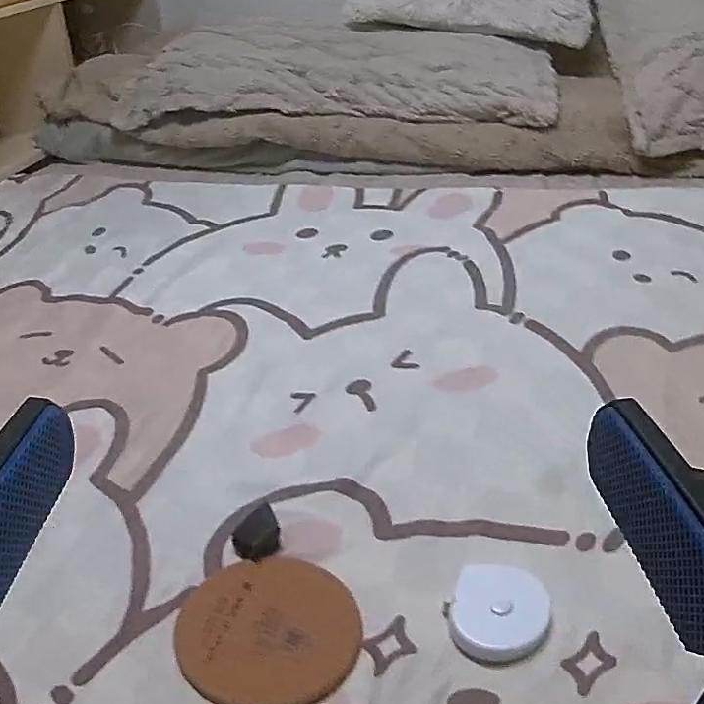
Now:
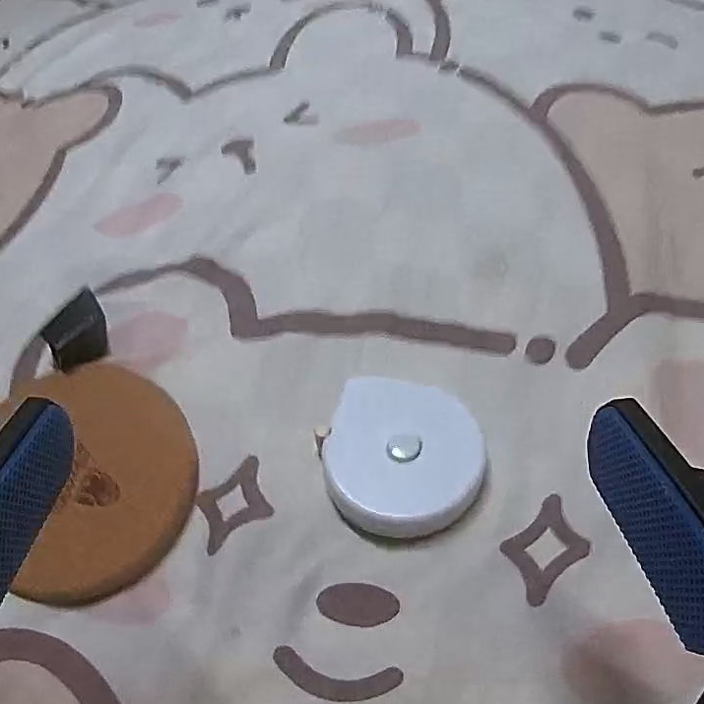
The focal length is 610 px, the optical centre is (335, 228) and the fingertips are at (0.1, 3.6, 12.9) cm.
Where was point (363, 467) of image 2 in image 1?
[476, 619]
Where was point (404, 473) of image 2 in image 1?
[502, 621]
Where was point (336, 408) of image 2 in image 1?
[455, 584]
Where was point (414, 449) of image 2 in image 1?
[508, 607]
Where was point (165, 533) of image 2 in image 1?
[345, 665]
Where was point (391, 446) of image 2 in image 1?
[493, 606]
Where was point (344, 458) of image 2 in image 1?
[463, 615]
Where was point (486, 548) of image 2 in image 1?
[552, 664]
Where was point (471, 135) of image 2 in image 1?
[536, 381]
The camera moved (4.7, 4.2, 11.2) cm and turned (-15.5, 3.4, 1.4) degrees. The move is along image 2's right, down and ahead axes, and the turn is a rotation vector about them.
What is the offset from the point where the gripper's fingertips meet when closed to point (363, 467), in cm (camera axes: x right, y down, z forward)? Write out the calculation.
In image 1: (476, 619)
Lens distortion: too large to triangulate
Depth by eye ≈ 17.4 cm
Right of the camera ≈ 0.9 cm
Down from the camera ≈ 7.2 cm
Offset = (right, down, depth) − fingertips = (0.9, 7.2, 17.4) − (0.1, 3.6, 12.9) = (0.8, 3.6, 4.5) cm
Between the fingers? no
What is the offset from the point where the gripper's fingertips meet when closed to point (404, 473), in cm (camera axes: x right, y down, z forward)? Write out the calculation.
In image 1: (502, 621)
Lens distortion: too large to triangulate
Depth by eye ≈ 17.1 cm
Right of the camera ≈ 2.1 cm
Down from the camera ≈ 7.3 cm
Offset = (right, down, depth) − fingertips = (2.1, 7.3, 17.1) − (0.1, 3.6, 12.9) = (2.0, 3.7, 4.2) cm
Between the fingers? no
